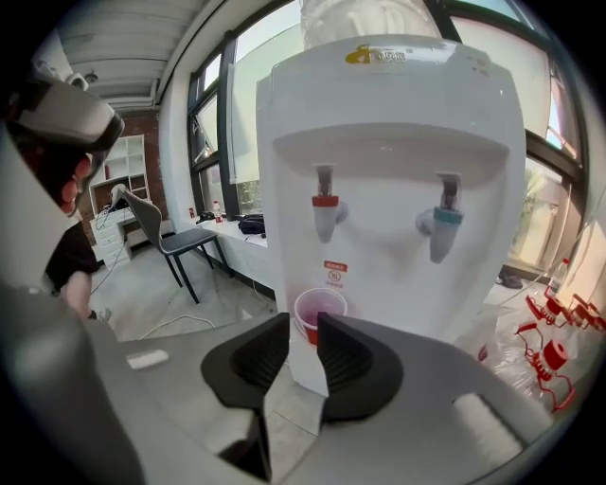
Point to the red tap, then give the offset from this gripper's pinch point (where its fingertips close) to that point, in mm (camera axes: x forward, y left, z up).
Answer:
(325, 216), offset (22, -27, 76)

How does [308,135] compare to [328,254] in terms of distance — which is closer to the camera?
[308,135]

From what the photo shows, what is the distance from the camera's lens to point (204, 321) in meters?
0.720

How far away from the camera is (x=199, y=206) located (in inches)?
69.14

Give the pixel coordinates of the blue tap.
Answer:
(440, 227)

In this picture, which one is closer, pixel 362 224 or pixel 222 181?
pixel 362 224

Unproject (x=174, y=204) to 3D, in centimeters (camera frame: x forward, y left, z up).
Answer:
(156.8, 178.1, 52.8)

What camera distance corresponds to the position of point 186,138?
1348 mm

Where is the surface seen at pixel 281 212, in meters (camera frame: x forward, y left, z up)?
(0.181, 0.027, 0.038)

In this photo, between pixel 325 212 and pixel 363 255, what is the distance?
85 millimetres

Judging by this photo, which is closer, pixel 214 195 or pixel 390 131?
pixel 390 131

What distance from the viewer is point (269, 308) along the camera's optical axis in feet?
2.752

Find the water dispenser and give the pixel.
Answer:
(398, 160)

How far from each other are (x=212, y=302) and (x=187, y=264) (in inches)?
30.63

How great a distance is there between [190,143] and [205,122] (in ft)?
1.280

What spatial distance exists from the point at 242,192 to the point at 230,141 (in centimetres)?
50.2

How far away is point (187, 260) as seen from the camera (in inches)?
54.09

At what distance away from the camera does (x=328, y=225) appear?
13.3 centimetres

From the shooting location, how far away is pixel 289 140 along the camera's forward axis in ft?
0.444

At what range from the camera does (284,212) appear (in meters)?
0.183
